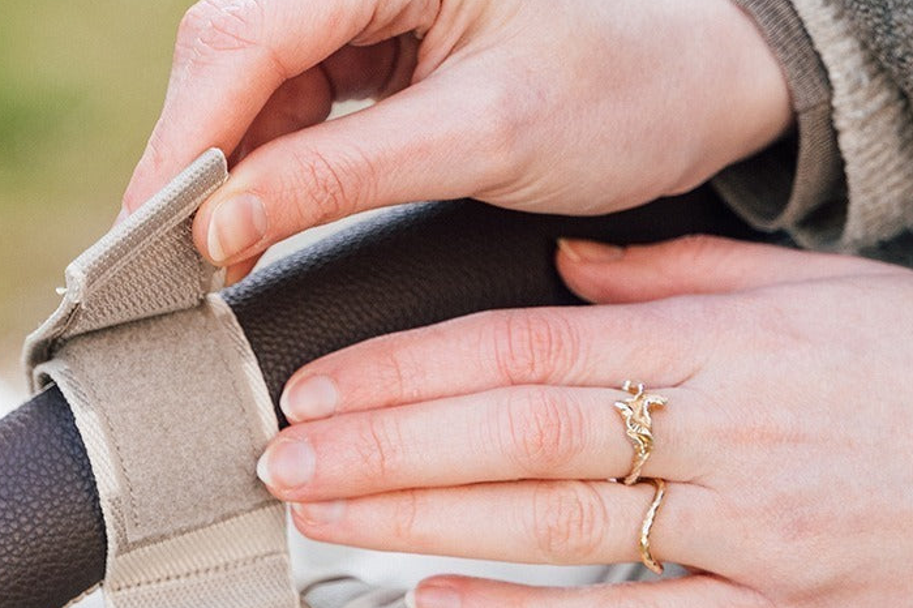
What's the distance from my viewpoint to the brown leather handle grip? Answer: From the viewpoint of this photo, the brown leather handle grip is 0.442 m away.
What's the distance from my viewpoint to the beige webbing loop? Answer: From the viewpoint of this photo, the beige webbing loop is 0.449 m away.
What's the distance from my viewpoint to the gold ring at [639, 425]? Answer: From the viewpoint of this photo, the gold ring at [639, 425] is 0.474 m away.
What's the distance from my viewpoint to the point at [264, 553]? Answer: From the viewpoint of this photo, the point at [264, 553] is 0.461 m away.
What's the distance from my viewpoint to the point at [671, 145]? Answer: From the viewpoint of this photo, the point at [671, 145] is 0.521 m away.
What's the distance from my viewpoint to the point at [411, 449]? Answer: From the viewpoint of this photo, the point at [411, 449] is 0.467 m away.
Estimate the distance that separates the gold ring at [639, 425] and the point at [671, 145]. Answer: distance from the gold ring at [639, 425] to the point at [671, 145] is roughly 0.076 m
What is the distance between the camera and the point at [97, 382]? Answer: The distance from the camera to the point at [97, 382] is 0.449 m.
